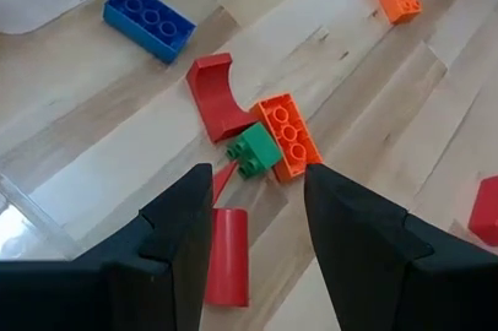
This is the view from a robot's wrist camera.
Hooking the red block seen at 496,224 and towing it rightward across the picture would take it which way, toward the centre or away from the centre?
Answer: away from the centre
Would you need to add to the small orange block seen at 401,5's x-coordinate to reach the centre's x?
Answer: no
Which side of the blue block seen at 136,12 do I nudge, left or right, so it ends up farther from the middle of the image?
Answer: right
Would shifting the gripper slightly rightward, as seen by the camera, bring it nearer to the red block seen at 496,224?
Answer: yes
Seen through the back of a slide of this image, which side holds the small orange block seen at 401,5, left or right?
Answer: left
